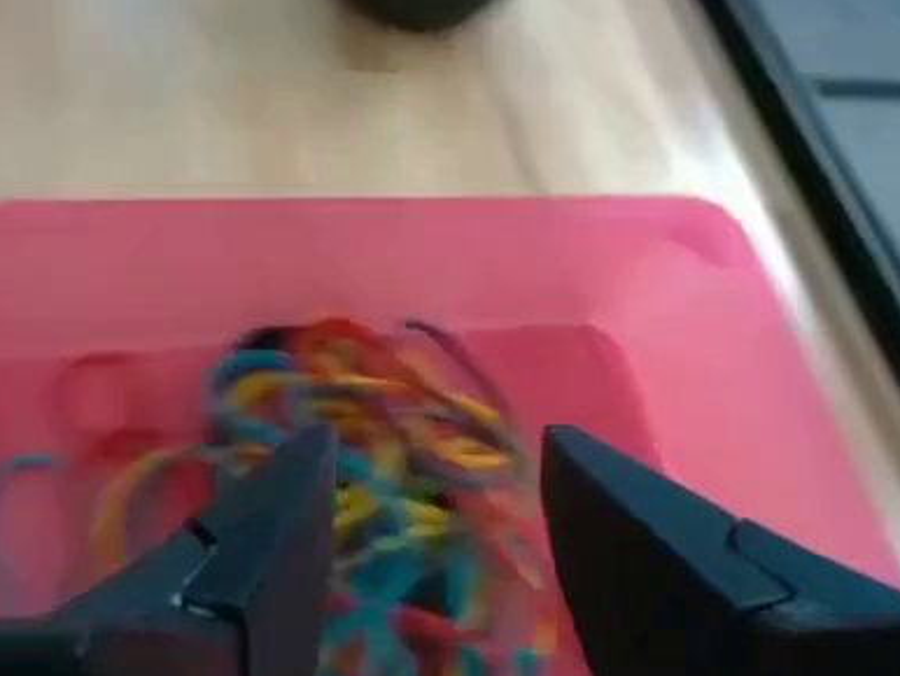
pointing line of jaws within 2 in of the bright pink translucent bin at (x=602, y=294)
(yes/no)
No.

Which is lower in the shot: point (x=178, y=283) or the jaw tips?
The jaw tips.

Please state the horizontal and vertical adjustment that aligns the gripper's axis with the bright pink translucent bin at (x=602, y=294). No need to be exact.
Right 3 in, down 1 in.

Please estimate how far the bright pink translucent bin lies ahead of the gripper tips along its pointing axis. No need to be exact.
About 7 in.

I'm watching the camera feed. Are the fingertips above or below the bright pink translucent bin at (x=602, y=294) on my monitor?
Below.

